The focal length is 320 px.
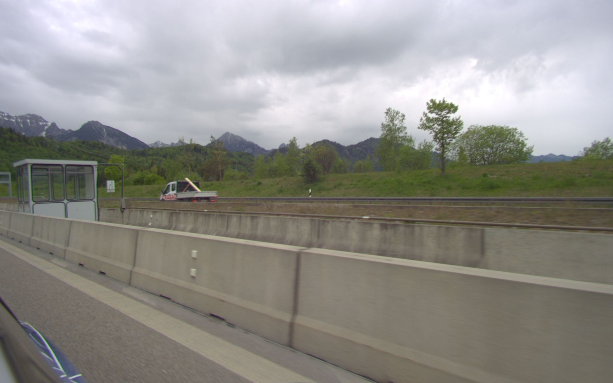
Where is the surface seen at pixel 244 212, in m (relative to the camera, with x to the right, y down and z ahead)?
(-1.70, 0.64, 9.41)

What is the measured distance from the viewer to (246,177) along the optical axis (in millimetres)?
51218

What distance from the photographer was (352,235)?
7.05 meters

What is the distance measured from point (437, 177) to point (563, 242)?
2446 cm

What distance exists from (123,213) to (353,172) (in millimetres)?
31166

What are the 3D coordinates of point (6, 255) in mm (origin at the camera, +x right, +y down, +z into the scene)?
(-7424, 1601, 8009)

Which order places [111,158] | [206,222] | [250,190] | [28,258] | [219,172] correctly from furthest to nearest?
[111,158]
[219,172]
[250,190]
[206,222]
[28,258]

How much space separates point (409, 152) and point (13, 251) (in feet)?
107

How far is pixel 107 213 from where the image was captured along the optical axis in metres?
15.7

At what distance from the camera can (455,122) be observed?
2679cm

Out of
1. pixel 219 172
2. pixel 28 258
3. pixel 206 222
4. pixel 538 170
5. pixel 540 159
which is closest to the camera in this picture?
pixel 28 258

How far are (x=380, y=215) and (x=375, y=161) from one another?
3439 cm

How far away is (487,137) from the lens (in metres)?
35.0

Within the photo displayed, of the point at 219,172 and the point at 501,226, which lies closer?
the point at 501,226

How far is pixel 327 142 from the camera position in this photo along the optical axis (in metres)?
40.2

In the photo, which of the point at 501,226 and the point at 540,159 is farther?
the point at 540,159

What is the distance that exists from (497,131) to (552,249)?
116ft

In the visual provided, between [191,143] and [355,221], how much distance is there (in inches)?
1879

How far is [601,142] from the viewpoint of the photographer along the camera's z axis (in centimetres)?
2938

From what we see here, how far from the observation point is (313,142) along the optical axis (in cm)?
4042

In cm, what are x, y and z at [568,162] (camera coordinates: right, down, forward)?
(2120, -211, 2530)

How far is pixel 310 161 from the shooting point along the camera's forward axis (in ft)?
114

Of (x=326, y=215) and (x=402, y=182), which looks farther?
(x=402, y=182)
